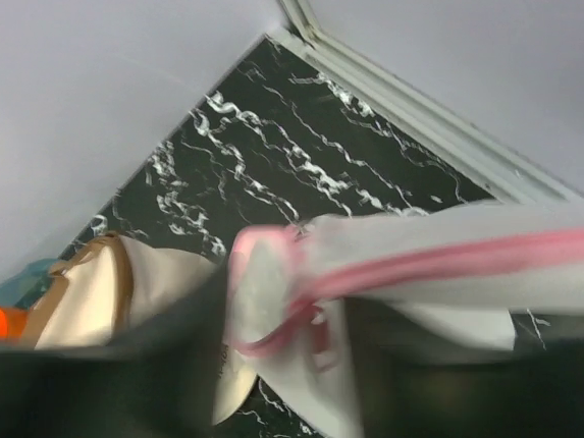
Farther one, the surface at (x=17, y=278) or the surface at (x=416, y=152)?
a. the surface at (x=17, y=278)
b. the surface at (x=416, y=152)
a

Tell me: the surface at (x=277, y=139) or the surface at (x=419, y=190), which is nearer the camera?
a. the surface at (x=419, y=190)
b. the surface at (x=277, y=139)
a

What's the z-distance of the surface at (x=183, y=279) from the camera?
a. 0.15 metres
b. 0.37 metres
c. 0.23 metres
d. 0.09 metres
b

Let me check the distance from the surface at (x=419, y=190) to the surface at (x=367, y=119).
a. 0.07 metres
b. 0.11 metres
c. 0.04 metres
b

